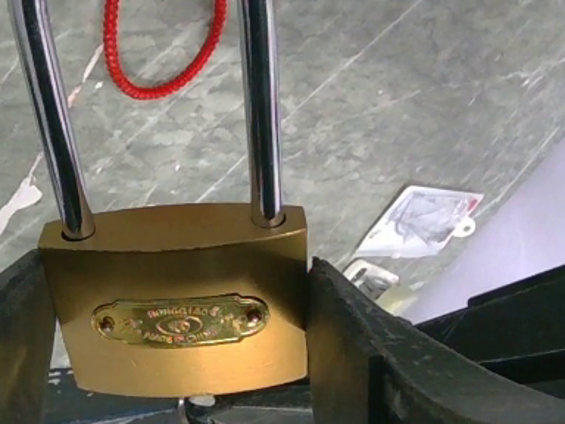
Prompt: please estimate depth for the spot at [116, 296]
[A] 3.5 inches
[B] 7.8 inches
[C] 5.2 inches
[D] 11.6 inches
Response: [C]

Prompt: Need depth of the spot at [109, 233] from the camera.
[A] 20.7 inches
[B] 5.1 inches
[C] 10.3 inches
Response: [B]

Prompt: What's the spatial distance between the spot at [514, 203] and the spot at [116, 296]?
[A] 29.4 inches
[B] 41.1 inches
[C] 21.0 inches
[D] 57.6 inches
Response: [A]

Prompt: Please compare the spot at [496, 340] and the spot at [203, 28] and say which is nearer to the camera.
[A] the spot at [203, 28]
[B] the spot at [496, 340]
Response: [B]

Prompt: What's the depth of the spot at [211, 145] in this frame?
[A] 8.5 inches
[B] 13.8 inches
Response: [B]

Prompt: How much distance separates the camera from the spot at [350, 224]?
[A] 14.9 inches
[B] 10.6 inches
[C] 7.5 inches
[D] 21.0 inches
Response: [D]

Prompt: Estimate how far from the lens the spot at [514, 203] is.
[A] 31.8 inches
[B] 18.3 inches
[C] 10.5 inches
Response: [A]

Prompt: how far between the spot at [203, 28] and the spot at [350, 224]
[A] 10.9 inches
[B] 1.6 inches
[C] 5.7 inches
[D] 3.0 inches
Response: [A]

